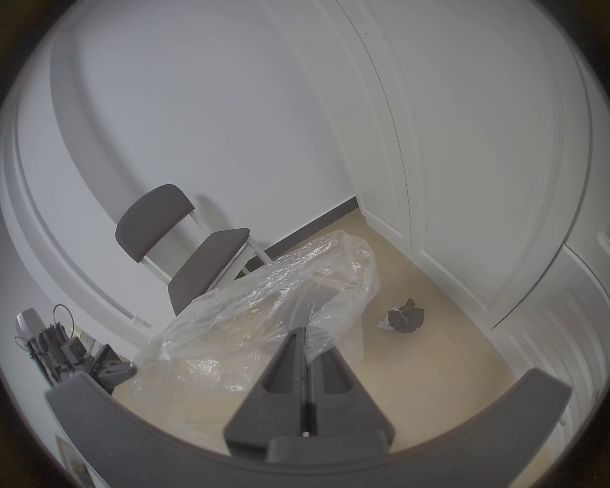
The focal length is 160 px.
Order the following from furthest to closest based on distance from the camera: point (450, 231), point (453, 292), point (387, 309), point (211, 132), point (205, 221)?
point (205, 221) → point (211, 132) → point (387, 309) → point (453, 292) → point (450, 231)

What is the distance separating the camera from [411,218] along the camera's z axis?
479 mm

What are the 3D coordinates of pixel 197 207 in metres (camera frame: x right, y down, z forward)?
(-0.624, -0.213, 0.833)

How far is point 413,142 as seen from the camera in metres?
0.299

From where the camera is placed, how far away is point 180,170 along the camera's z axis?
2.299ft

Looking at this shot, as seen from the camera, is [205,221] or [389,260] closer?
[389,260]

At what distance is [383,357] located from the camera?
1.497 feet

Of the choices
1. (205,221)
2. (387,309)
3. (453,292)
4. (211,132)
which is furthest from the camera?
(205,221)

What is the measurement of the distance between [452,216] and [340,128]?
0.506 metres

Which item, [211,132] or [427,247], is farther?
[211,132]

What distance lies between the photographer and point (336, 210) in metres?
1.086

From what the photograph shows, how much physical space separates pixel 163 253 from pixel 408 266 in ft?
4.188

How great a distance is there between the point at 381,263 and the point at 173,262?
45.04 inches

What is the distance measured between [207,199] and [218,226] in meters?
0.178

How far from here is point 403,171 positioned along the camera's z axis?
39.2 centimetres

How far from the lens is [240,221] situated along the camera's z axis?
956mm

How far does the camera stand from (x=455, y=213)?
0.962 feet

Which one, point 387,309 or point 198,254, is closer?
point 387,309

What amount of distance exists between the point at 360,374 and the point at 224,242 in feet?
2.226

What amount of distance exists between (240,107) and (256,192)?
18.33 inches

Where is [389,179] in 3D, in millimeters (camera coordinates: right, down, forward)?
(276, -215, 481)

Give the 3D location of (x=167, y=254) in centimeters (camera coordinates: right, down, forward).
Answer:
(-80.6, 5.7, 79.0)

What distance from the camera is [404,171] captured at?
39.0cm
